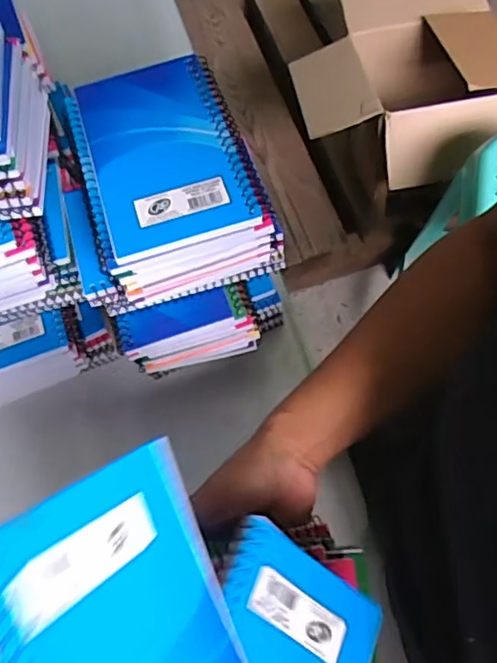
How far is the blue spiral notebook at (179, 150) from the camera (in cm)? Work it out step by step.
Edges: (136, 69), (190, 243)
Physical size ~ 10.5 cm
Size in pixels = sqrt((190 - 136)**2 + (243 - 69)**2) = 182 px
Focal length ~ 570 px
Depth = focal length * physical size / size in pixels = 570 * 10.5 / 182 = 32.9 cm
